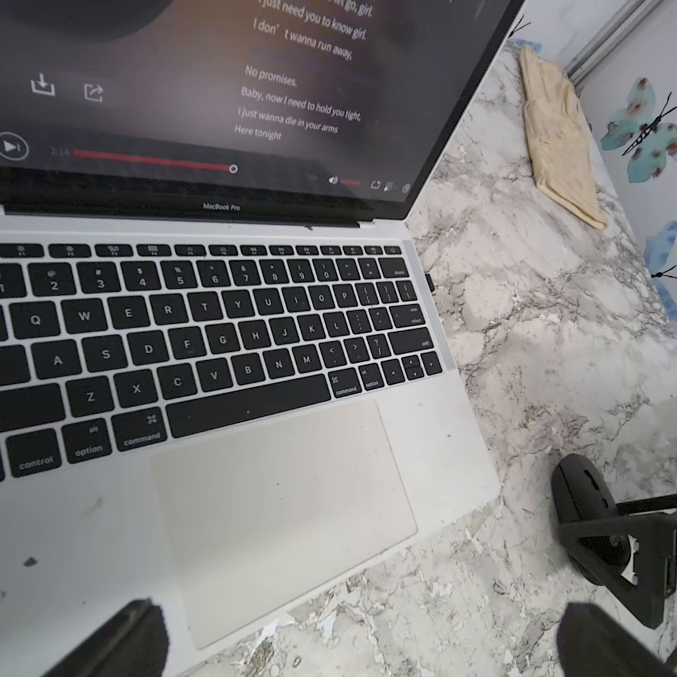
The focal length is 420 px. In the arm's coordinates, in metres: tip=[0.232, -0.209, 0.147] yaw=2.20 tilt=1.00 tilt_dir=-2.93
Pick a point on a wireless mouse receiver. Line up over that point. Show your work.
Wireless mouse receiver: at (429, 283)
Going straight down, the gripper lands at: (211, 601)
Error right in the picture ≈ 0.148 m
Error up in the picture ≈ 0.220 m
Picture right, in the arm's axes = (cos(yaw), sin(yaw)) = (cos(2.20), sin(2.20)) = (-0.589, 0.808)
Picture up, in the arm's axes = (-sin(yaw), cos(yaw)) = (-0.808, -0.589)
Move = error right · picture right + error up · picture up = 0.148 · (-0.589, 0.808) + 0.220 · (-0.808, -0.589) = (-0.265, -0.010) m
New position = tip + move = (0.232, -0.209) + (-0.265, -0.010) = (-0.033, -0.219) m
Distance to move = √((-0.265)² + (-0.010)²) = 0.265 m
Already lined up (within 0.02 m)? 0.265 ≥ 0.02, so no
